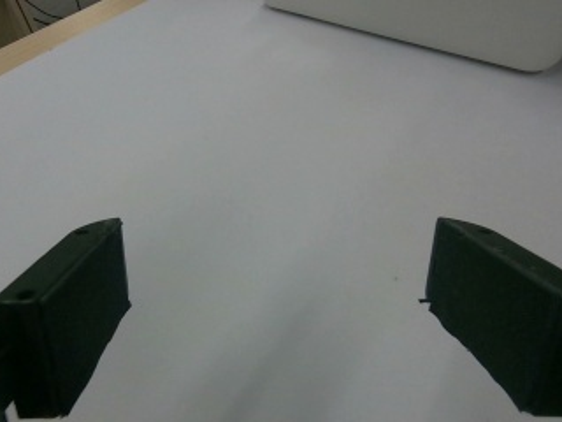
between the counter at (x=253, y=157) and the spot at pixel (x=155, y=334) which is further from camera counter at (x=253, y=157)
